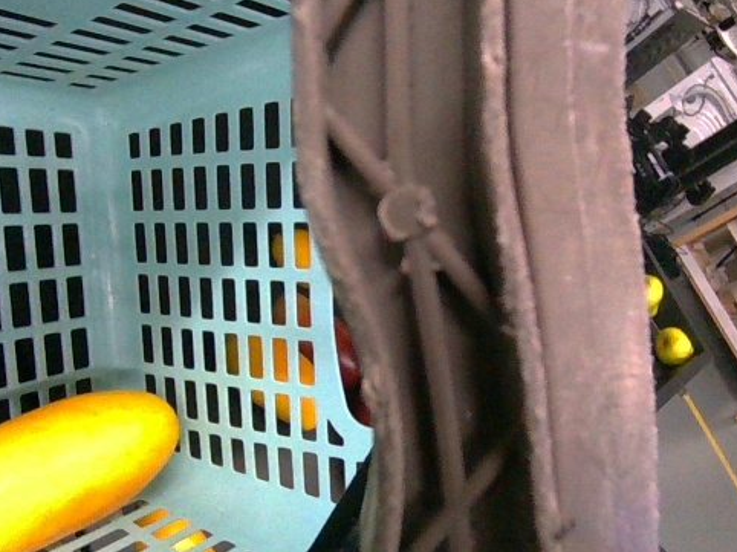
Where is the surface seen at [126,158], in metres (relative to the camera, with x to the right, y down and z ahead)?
(-0.125, -0.061, 0.328)

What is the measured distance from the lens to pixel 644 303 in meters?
0.082

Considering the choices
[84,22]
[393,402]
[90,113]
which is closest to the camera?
[393,402]

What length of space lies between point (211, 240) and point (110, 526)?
14.3cm

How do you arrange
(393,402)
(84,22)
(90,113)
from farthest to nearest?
(90,113), (84,22), (393,402)

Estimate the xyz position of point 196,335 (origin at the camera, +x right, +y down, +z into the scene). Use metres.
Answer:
(-0.087, 0.031, 0.317)

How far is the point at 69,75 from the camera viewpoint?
288 mm

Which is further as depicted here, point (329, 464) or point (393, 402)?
point (329, 464)

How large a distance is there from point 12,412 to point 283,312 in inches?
5.60

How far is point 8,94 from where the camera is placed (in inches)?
11.65

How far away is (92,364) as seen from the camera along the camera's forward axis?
1.116 feet

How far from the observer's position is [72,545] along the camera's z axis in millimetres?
279

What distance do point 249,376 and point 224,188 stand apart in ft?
0.301

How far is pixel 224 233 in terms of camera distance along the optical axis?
30.6 centimetres

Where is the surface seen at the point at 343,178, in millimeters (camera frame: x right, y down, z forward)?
(-3, -12, 75)

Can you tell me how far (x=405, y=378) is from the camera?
2.99 inches

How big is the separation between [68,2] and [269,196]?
0.107 meters

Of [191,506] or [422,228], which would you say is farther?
[191,506]

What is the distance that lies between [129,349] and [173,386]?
3.5 cm

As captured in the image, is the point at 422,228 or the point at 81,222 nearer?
the point at 422,228

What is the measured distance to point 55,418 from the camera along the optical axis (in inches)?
10.77

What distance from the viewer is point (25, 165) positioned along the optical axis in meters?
0.306

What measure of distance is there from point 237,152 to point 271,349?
0.093 m
